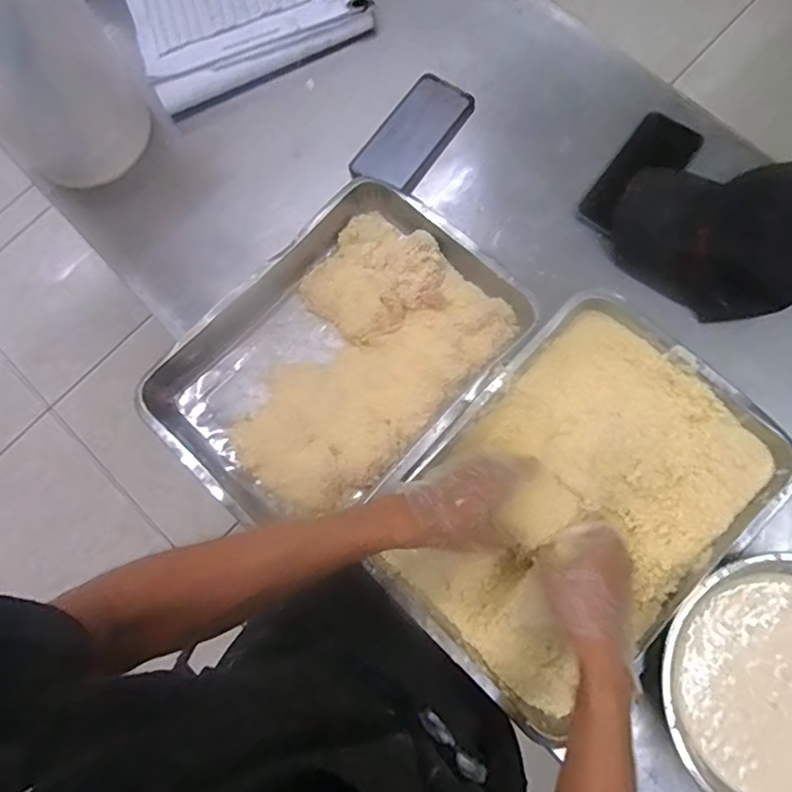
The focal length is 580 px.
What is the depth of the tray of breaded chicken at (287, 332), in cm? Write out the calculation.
Edge pixels: (214, 496), (471, 242)
Physical span across the line of sight ≈ 40.0 cm
Apparent span = √((471 - 214)² + (496 - 242)²) = 361 px
Distance = focal length × physical span / apparent span = 580 × 40.0 / 361 = 64.3 cm
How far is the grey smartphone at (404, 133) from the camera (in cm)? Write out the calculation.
Edge pixels: (451, 83), (378, 180)
Physical span across the line of sight ≈ 15.0 cm
Apparent span = √((451 - 378)² + (180 - 83)²) = 121 px
Distance = focal length × physical span / apparent span = 580 × 15.0 / 121 = 71.9 cm
